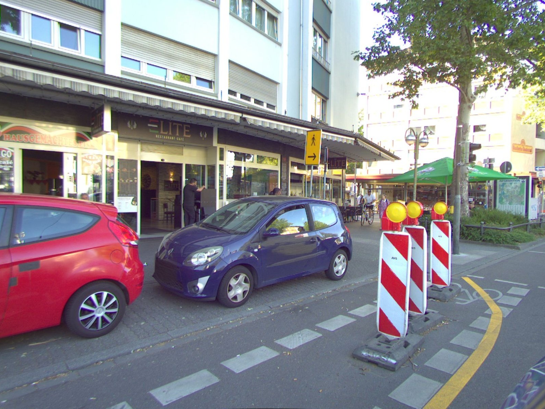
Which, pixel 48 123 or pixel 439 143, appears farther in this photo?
pixel 439 143

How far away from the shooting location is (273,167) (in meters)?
13.6

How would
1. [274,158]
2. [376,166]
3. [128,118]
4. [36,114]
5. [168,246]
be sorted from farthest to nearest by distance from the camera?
[376,166] → [274,158] → [128,118] → [36,114] → [168,246]

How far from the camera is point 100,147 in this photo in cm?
881

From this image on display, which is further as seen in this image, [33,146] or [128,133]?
[128,133]

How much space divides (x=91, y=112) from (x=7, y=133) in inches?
71.0

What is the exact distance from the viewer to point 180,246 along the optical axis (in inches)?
184

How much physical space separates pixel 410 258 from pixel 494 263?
1799 mm

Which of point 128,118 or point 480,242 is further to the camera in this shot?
point 480,242

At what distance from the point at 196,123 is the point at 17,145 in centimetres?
467

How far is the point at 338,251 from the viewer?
6161 mm

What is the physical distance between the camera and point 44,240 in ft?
10.6

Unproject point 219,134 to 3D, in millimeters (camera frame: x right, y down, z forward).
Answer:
(-1758, -2258, 11245)

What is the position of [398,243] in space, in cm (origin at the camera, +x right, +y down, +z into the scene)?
(399, 117, 1075)

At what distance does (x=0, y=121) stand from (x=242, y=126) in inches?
254

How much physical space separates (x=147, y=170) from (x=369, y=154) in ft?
41.0

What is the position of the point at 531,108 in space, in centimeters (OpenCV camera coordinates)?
(2052, -731, 2687)

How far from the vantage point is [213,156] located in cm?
1134

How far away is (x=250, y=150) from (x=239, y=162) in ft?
2.54

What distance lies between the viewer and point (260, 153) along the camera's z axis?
12.9 meters

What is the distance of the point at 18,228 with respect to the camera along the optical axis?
3715mm

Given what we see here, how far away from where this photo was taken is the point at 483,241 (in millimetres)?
10982

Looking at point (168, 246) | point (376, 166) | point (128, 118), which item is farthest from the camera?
point (376, 166)
